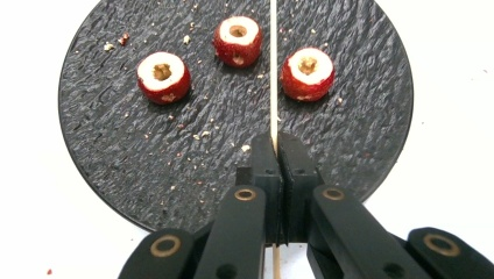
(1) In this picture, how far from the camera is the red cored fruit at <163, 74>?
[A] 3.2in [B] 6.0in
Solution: [B]
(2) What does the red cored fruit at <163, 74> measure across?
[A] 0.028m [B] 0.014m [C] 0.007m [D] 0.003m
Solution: [A]
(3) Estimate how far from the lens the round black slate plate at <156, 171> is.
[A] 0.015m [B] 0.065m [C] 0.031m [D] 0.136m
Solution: [D]
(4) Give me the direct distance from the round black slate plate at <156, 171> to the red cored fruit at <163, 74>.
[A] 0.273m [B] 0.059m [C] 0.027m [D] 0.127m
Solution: [B]
